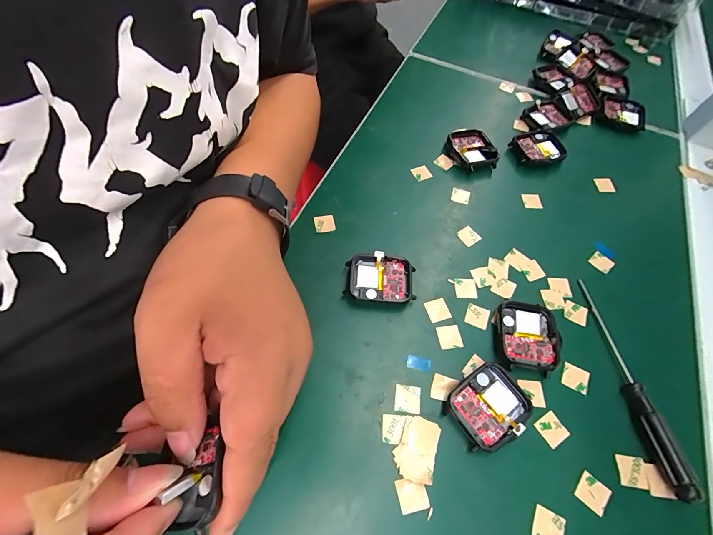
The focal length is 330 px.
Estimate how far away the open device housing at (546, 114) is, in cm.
32.9
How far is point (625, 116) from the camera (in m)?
0.328
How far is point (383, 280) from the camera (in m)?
0.226
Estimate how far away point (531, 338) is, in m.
0.210
